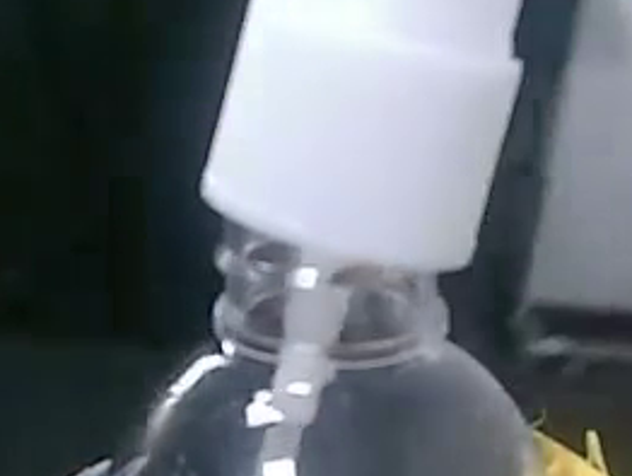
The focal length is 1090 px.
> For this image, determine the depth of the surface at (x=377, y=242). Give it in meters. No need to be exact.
It's 0.09 m away.
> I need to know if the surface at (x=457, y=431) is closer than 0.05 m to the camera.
No
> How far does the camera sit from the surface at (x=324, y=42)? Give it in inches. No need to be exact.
3 in, roughly.
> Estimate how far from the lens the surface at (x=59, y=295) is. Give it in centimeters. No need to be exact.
It's about 55 cm away.
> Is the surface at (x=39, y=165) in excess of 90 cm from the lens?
No
